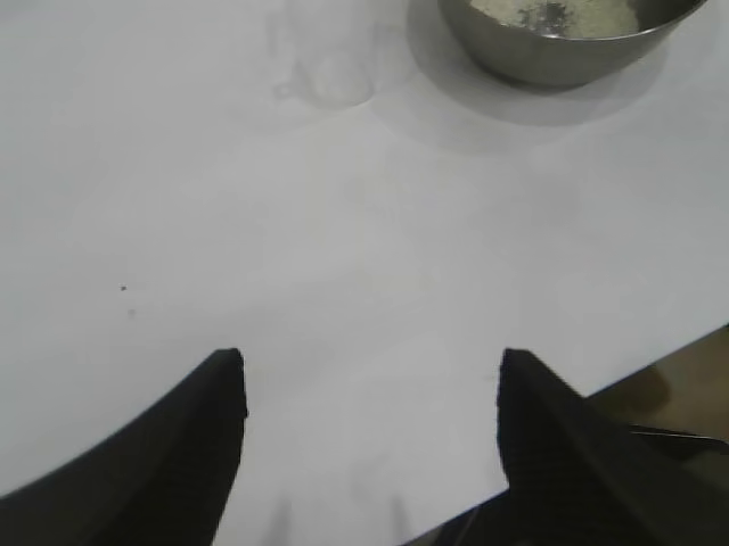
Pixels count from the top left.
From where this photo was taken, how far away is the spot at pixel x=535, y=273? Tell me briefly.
39.1 cm from the camera.
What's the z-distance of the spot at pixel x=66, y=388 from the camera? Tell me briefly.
Looks like 37.2 cm.
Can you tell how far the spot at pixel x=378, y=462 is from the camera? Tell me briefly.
The depth is 34.2 cm.
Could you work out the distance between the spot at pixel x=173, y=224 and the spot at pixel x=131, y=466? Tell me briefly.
Best guess: 36.6 cm.
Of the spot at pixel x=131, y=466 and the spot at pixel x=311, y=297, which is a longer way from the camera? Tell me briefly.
The farther one is the spot at pixel x=311, y=297.
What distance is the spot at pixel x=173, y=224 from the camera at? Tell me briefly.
Estimated at 42.0 cm.
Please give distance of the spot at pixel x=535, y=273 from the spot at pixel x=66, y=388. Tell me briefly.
That's roughly 31.3 cm.
